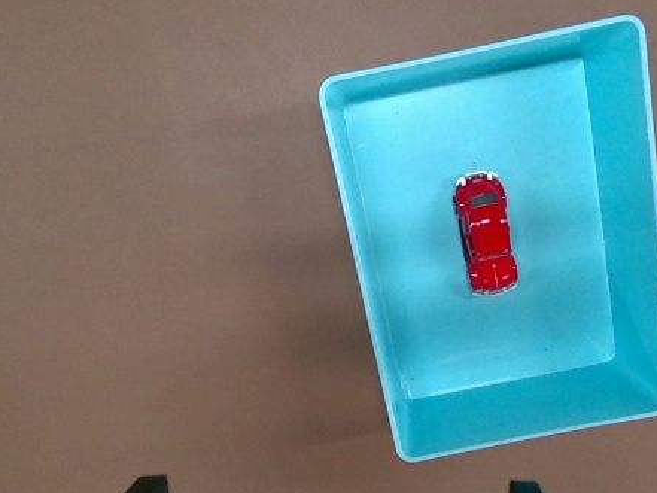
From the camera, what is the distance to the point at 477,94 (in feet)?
1.708

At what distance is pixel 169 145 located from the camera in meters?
0.550

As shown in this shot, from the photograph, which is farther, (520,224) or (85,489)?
(85,489)

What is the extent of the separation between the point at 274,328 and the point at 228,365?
62mm

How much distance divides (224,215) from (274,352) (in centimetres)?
14.3

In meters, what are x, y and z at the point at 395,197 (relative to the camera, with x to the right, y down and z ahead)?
(0.064, -0.046, 0.543)

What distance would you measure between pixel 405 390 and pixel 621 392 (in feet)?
0.673

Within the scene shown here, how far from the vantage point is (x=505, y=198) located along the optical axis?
515mm

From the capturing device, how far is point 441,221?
0.544 m

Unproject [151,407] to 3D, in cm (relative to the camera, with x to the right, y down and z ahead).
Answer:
(-18.1, 16.5, 59.8)

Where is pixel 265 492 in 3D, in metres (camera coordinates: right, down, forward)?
(-0.067, 0.262, 0.606)

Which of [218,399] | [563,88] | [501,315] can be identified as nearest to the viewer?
[563,88]

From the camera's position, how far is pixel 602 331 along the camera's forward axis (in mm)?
549

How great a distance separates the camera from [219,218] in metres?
0.558

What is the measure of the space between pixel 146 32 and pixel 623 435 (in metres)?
0.607

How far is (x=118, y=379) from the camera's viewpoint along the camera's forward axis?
595 mm

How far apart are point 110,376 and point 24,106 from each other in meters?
0.266

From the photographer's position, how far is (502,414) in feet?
1.688

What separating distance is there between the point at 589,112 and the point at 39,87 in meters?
0.497

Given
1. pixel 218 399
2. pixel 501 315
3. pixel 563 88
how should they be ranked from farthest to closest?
pixel 218 399
pixel 501 315
pixel 563 88

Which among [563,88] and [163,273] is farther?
[163,273]

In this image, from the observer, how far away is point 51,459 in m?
0.617

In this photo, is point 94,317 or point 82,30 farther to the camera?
point 94,317
